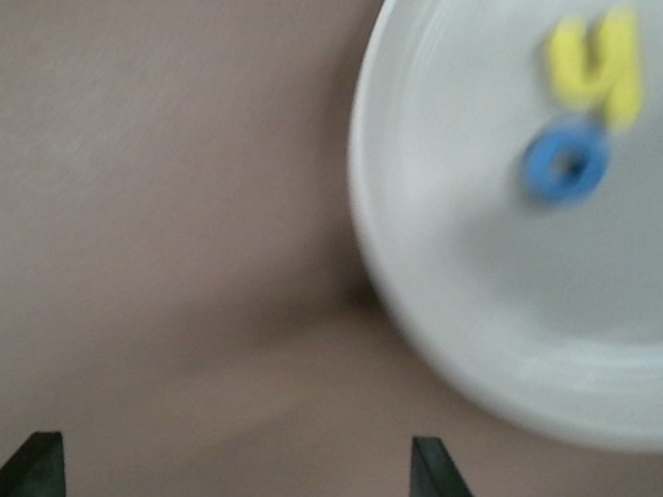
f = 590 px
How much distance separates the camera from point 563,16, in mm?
187 mm
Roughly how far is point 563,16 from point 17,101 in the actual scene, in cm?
18.6 cm
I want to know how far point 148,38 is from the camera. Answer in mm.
195 mm
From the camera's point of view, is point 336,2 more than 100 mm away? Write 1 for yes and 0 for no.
1
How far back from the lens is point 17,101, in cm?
20.2 cm
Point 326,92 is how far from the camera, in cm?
19.9 cm
